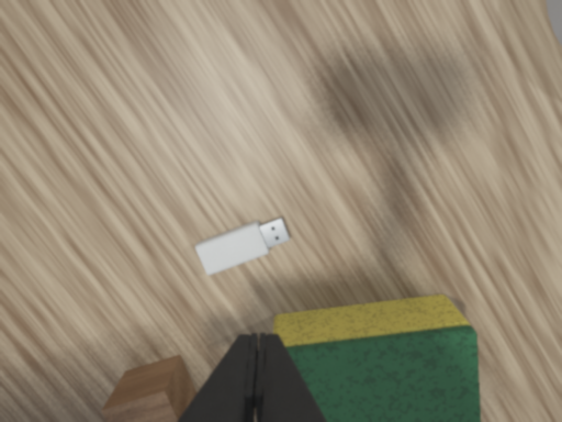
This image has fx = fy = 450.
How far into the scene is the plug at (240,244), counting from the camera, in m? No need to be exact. Roughly 0.22 meters.
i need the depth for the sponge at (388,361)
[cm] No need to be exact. I'd estimate 20 centimeters.
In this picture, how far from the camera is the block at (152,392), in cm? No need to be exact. Close to 22 centimeters.
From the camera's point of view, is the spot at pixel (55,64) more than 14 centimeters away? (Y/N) Y.
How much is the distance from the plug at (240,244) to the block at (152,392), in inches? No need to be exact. Straight line: 3 inches.
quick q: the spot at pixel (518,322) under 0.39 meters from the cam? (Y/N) Y.
